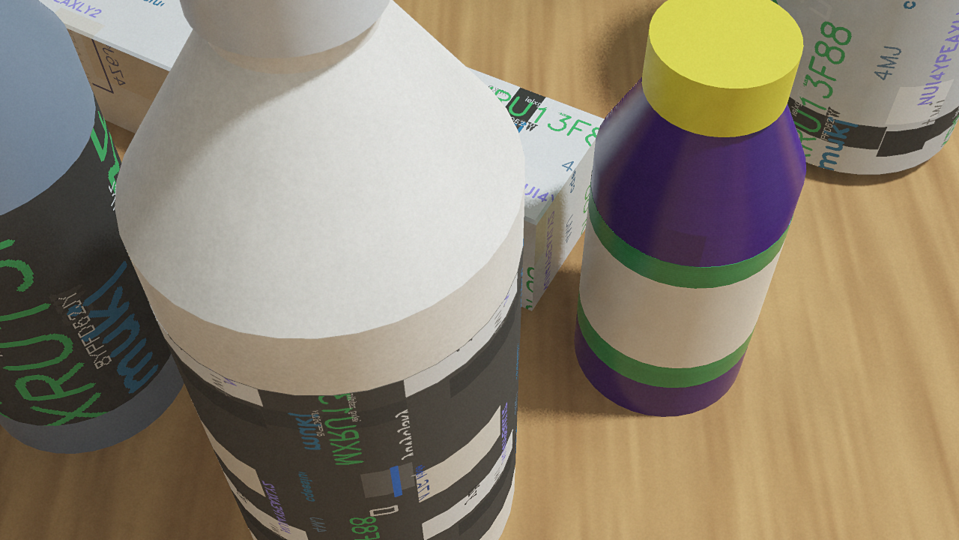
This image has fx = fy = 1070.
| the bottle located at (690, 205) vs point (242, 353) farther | the bottle located at (690, 205) |
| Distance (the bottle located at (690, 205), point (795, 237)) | 4.4 in |
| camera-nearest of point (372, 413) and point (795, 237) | point (372, 413) |
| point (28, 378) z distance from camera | 9.8 in |
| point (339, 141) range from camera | 6.0 in |
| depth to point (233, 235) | 6.2 in |
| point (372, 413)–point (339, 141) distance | 2.0 in |
